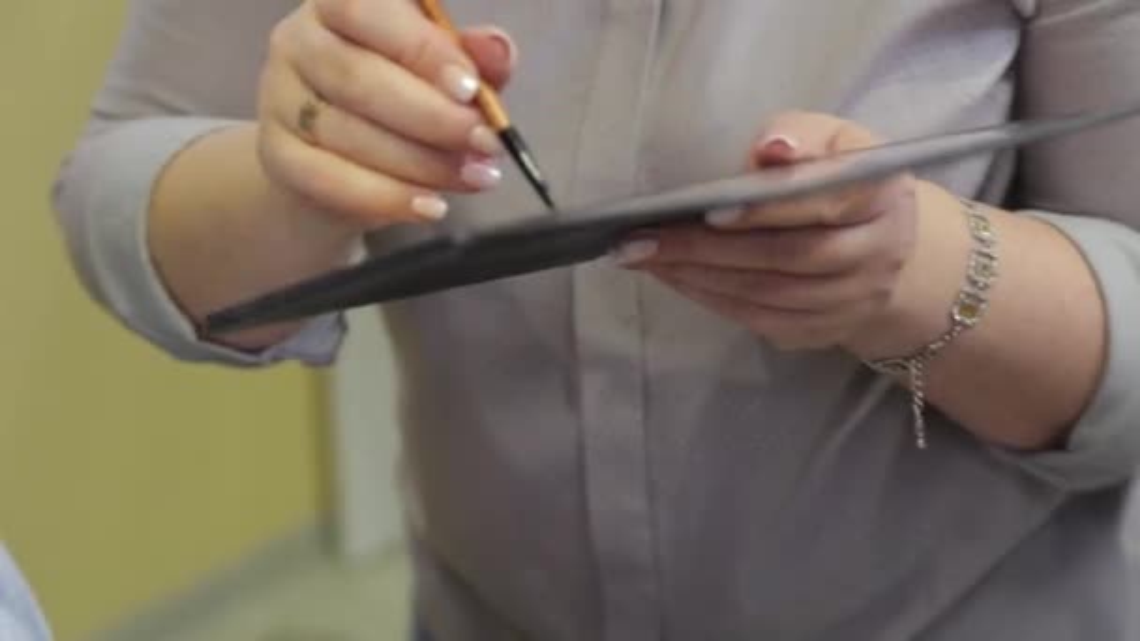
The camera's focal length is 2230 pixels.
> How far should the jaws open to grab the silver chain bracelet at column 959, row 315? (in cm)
approx. 1.1 cm
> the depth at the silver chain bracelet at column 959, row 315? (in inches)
approx. 36.1 in
